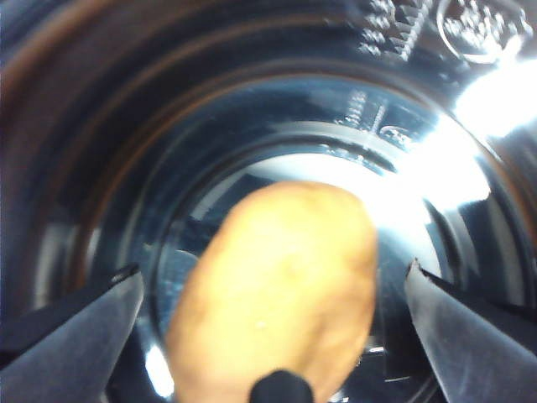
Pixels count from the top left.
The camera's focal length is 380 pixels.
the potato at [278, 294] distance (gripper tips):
3.5 cm
